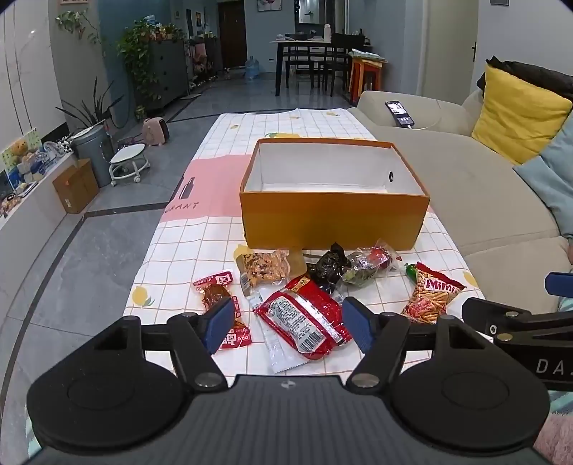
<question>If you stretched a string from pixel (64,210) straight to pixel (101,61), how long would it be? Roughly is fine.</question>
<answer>About 159cm.</answer>
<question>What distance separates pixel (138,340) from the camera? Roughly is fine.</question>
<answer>Maybe 7cm.</answer>
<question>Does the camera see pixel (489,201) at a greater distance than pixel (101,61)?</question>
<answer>no</answer>
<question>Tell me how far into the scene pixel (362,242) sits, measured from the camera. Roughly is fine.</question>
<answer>The camera is 44cm from pixel (362,242).</answer>
